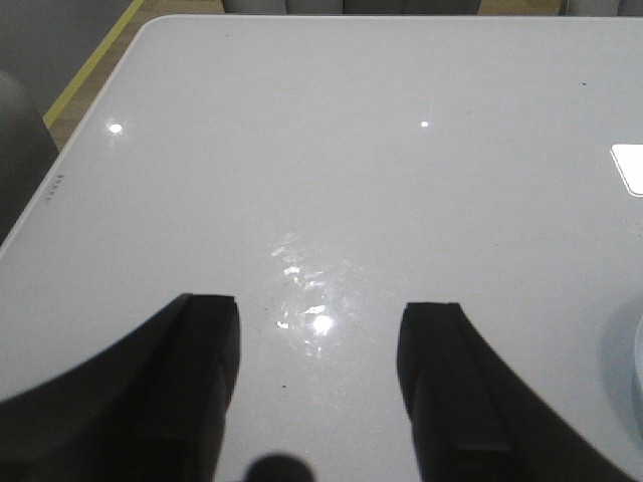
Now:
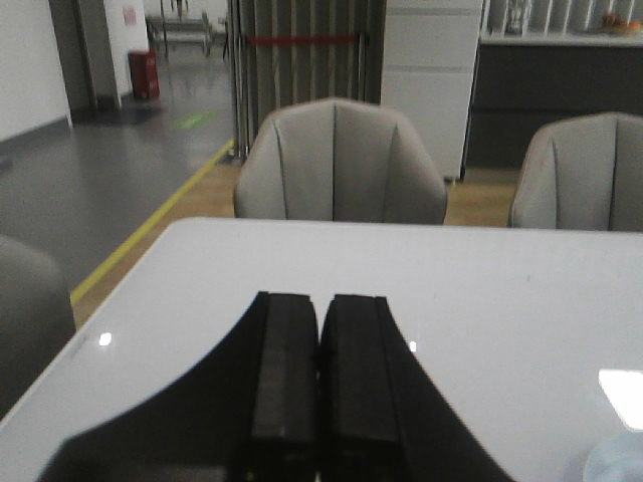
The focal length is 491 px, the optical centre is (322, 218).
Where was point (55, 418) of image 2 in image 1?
[36, 276]
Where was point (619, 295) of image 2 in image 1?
out of view
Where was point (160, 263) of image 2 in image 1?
[136, 78]
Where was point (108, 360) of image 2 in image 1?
[87, 205]
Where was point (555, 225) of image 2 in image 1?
[617, 10]
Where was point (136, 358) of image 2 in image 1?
[119, 203]
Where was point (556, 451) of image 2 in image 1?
[599, 308]
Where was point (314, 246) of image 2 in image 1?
[321, 50]
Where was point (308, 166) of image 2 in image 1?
out of view
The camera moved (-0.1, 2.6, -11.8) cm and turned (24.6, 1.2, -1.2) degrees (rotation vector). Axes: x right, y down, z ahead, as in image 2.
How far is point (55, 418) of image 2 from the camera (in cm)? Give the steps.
Match in image 1: (36, 276)
Lens distortion: small
With the camera's turn undone = (36, 276) rotated by (-24.6, -1.2, 1.2) degrees = (-29, 512)
Parallax in y = 512 - 418 = 94 px
Pixels from centre = 512 - 218 = 294 px
Depth = (focal length · move down - pixels from centre · move ahead) / parallax = (491 · 2.6 - 294 · (-11.8)) / 94 = (1276.6 - (-3469.2)) / 94 = 4745.8 / 94 = 50.5 cm
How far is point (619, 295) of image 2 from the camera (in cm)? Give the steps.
Match in image 1: out of view, so can't triangulate
Depth by eye ≈ 71.3 cm
